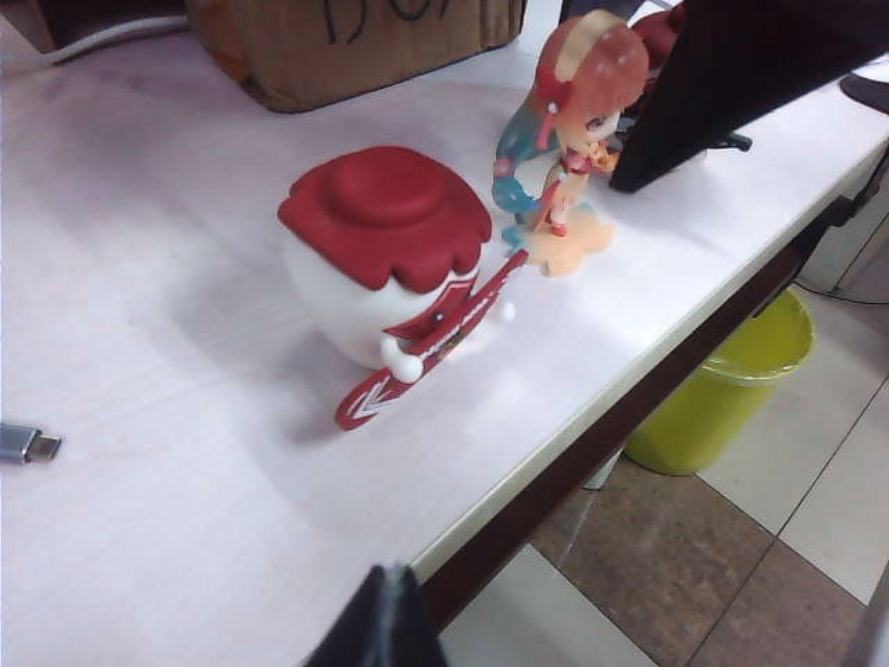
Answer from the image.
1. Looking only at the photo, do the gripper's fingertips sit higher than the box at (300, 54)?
no
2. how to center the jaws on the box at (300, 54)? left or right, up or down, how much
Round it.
left: 7 cm, up: 5 cm
